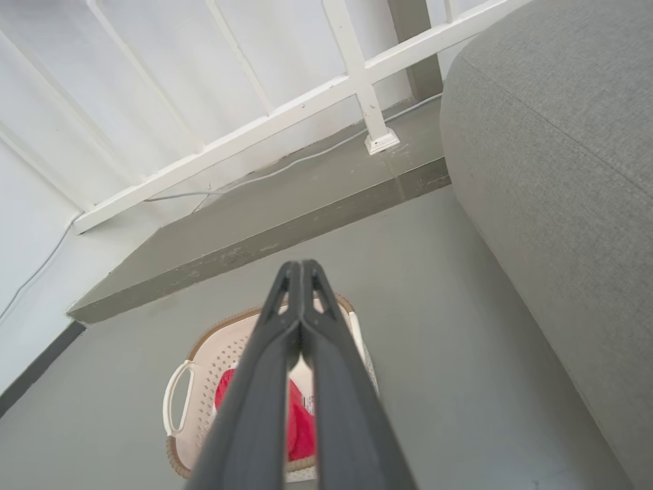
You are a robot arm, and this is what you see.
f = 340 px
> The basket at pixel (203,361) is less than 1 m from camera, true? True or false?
true
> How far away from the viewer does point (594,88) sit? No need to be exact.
0.25 m or so.
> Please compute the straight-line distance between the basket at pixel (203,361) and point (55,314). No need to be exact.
About 0.72 m.
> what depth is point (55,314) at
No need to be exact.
Maybe 0.88 m.
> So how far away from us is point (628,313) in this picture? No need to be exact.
About 0.22 m.
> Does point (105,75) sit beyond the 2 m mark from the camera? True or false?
false
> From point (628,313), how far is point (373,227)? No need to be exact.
About 0.54 m, straight-line.
